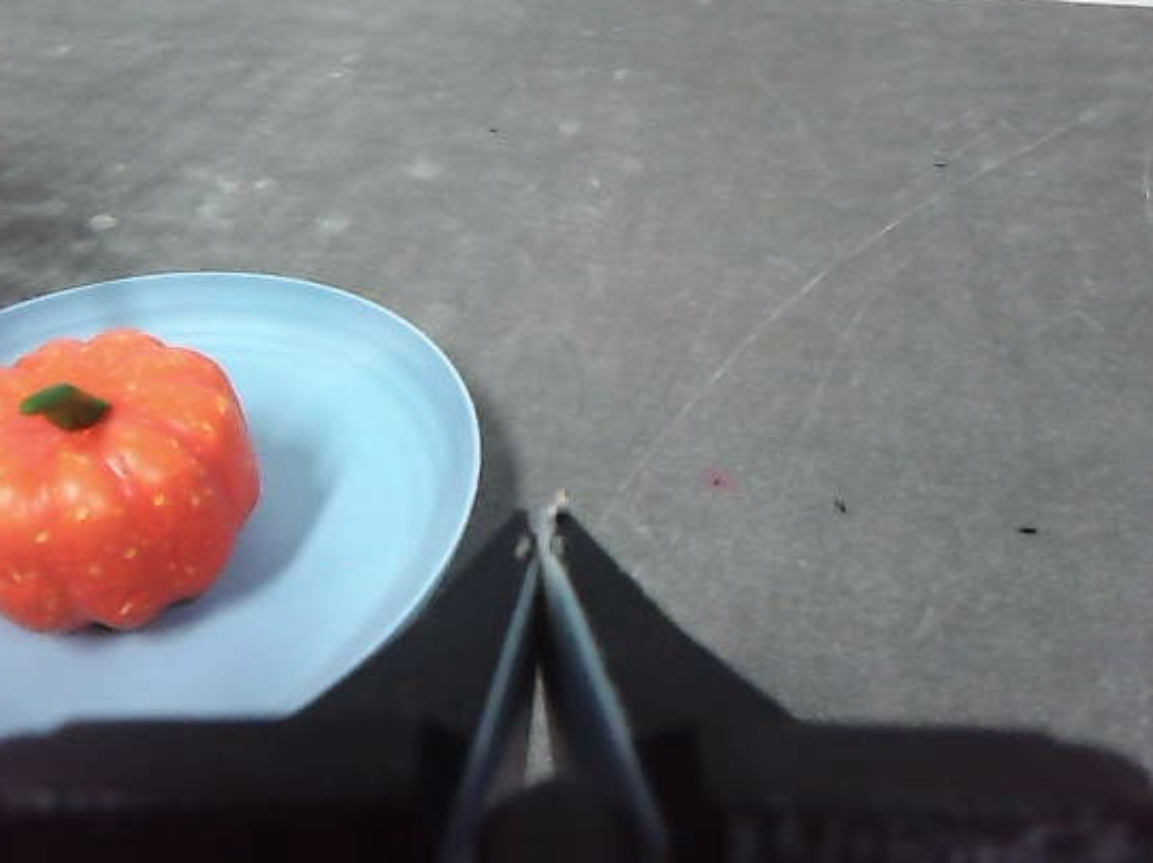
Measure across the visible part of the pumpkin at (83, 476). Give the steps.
True size ≈ 7.7 cm
Opposite edges: (62, 340), (106, 625)
Apparent size = √((106 - 62)² + (625 - 340)²) = 288 px
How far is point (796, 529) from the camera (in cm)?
28.6
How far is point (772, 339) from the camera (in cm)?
36.0
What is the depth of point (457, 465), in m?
0.29
